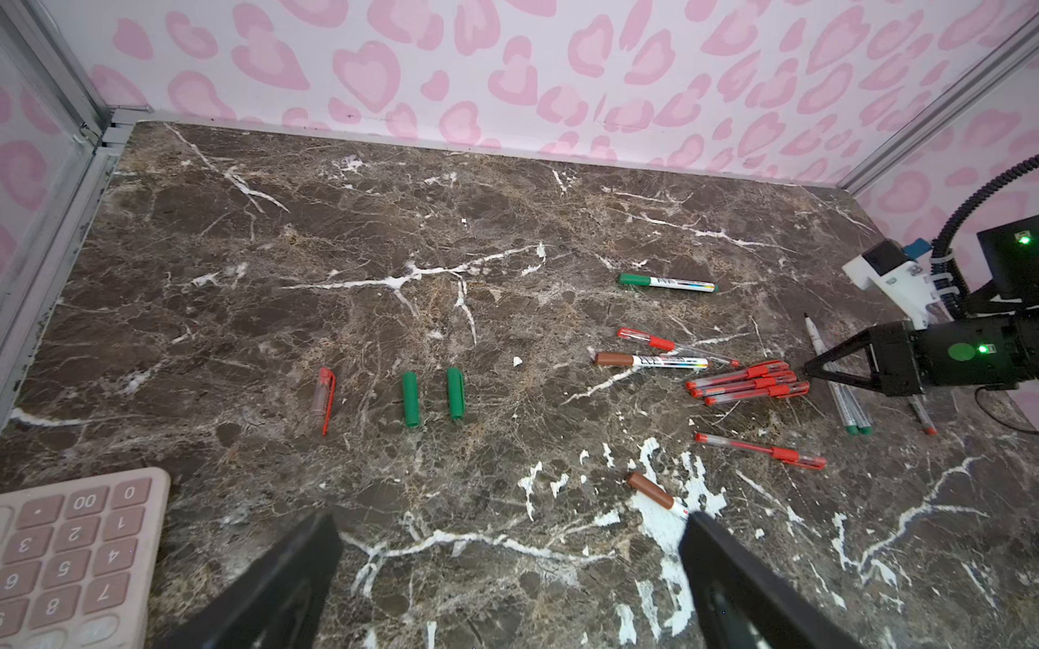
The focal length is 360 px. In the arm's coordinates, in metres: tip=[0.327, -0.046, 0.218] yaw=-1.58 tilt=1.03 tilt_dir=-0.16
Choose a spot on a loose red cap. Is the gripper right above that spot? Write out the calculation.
Loose red cap: at (324, 400)
Spot straight below the gripper: (434, 554)
Offset right in the picture ~ -0.098 m
Offset up in the picture ~ 0.101 m
Picture right, in the arm's axes = (cos(yaw), sin(yaw)) = (cos(-1.58), sin(-1.58)) = (-0.009, -1.000)
Picture up, in the arm's axes = (-sin(yaw), cos(yaw)) = (1.000, -0.009)
Move = offset right * picture right + offset up * picture up = -0.098 * (-0.009, -1.000) + 0.101 * (1.000, -0.009) = (0.102, 0.097) m
Goal = tip + move = (0.327, -0.046) + (0.102, 0.097) = (0.429, 0.051) m
Distance to move = sqrt(0.102**2 + 0.097**2) = 0.141 m
Lined up (within 0.02 m)? 0.141 >= 0.02, so no
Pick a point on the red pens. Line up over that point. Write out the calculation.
Red pens: at (747, 386)
Spot straight below the gripper: (434, 554)
Offset right in the picture ~ 0.332 m
Offset up in the picture ~ 0.147 m
Picture right, in the arm's axes = (cos(yaw), sin(yaw)) = (cos(-1.58), sin(-1.58)) = (-0.009, -1.000)
Picture up, in the arm's axes = (-sin(yaw), cos(yaw)) = (1.000, -0.009)
Move = offset right * picture right + offset up * picture up = 0.332 * (-0.009, -1.000) + 0.147 * (1.000, -0.009) = (0.144, -0.333) m
Goal = tip + move = (0.327, -0.046) + (0.144, -0.333) = (0.471, -0.379) m
Distance to move = sqrt(0.144**2 + (-0.333)**2) = 0.363 m
Lined up before the move (within 0.02 m)? 0.363 >= 0.02, so no
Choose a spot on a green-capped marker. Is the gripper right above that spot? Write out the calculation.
Green-capped marker: at (666, 284)
Spot straight below the gripper: (434, 554)
Offset right in the picture ~ 0.258 m
Offset up in the picture ~ 0.265 m
Picture right, in the arm's axes = (cos(yaw), sin(yaw)) = (cos(-1.58), sin(-1.58)) = (-0.009, -1.000)
Picture up, in the arm's axes = (-sin(yaw), cos(yaw)) = (1.000, -0.009)
Move = offset right * picture right + offset up * picture up = 0.258 * (-0.009, -1.000) + 0.265 * (1.000, -0.009) = (0.263, -0.260) m
Goal = tip + move = (0.327, -0.046) + (0.263, -0.260) = (0.590, -0.306) m
Distance to move = sqrt(0.263**2 + (-0.260)**2) = 0.370 m
Lined up (within 0.02 m)? 0.370 >= 0.02, so no
